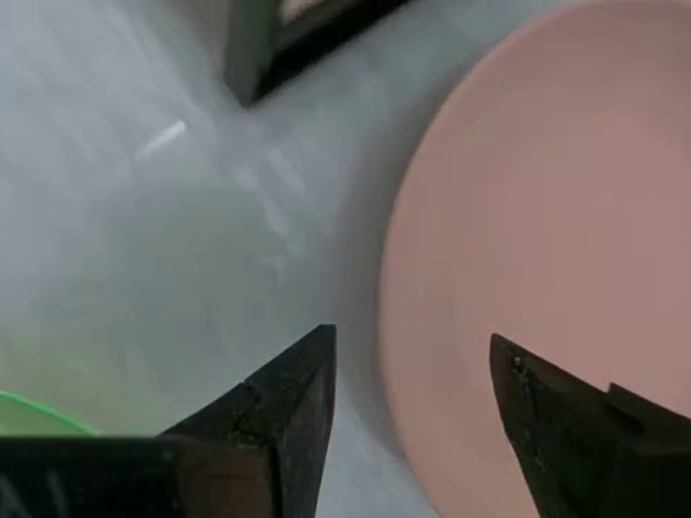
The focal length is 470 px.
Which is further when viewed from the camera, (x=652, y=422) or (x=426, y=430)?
(x=426, y=430)

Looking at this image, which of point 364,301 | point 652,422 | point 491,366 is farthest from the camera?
point 364,301

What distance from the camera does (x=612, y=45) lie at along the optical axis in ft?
0.52

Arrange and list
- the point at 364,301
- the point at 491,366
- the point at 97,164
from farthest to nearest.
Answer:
the point at 364,301, the point at 97,164, the point at 491,366

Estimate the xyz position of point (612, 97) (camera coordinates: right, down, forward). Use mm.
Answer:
(100, -60, 169)

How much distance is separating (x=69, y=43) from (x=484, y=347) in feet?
0.52

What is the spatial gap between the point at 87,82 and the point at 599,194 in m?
0.18

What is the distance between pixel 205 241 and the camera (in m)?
0.14

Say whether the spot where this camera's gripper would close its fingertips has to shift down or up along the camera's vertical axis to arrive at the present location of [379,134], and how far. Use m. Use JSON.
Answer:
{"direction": "up", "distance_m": 0.060}

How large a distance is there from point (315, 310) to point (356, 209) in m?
0.04

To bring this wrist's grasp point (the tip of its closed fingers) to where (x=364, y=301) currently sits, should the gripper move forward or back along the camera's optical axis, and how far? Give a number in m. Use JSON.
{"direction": "forward", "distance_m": 0.047}

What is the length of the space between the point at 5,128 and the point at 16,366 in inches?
2.48

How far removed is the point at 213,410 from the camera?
0.07 m

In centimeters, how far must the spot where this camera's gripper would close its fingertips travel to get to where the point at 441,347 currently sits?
6.0

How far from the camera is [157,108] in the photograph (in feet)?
0.44

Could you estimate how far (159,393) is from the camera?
13.9 cm

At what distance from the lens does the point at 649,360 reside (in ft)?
0.62

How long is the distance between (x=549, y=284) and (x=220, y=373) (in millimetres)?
121

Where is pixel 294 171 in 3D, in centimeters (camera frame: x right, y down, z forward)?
(-1.6, -2.7, 14.6)

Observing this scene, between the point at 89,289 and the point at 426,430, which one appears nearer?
the point at 89,289

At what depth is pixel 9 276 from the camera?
0.13 metres

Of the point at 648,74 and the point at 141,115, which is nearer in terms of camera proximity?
the point at 141,115

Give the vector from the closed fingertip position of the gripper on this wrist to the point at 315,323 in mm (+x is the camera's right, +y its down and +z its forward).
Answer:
(-24, 2, 43)

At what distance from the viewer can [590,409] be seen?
0.07 m

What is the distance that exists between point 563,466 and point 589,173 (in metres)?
0.13

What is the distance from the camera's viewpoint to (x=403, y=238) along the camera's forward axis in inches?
5.89

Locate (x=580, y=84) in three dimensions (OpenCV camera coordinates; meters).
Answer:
(0.084, -0.062, 0.162)
